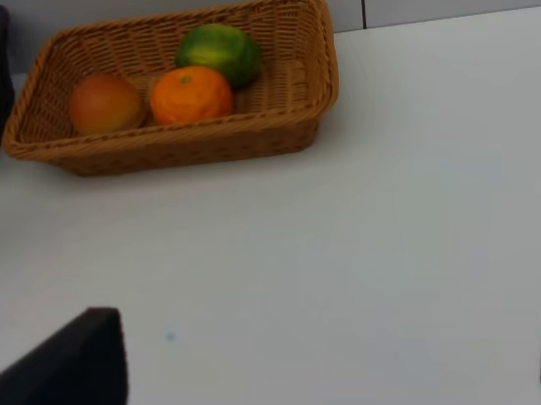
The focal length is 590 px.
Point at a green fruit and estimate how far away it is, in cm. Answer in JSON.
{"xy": [219, 47], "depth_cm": 56.6}
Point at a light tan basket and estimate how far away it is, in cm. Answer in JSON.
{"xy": [285, 121], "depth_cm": 47.3}
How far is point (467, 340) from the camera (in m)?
0.402
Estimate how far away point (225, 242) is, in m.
0.489
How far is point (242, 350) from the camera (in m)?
0.420
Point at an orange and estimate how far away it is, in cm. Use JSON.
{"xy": [190, 94], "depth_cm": 52.0}
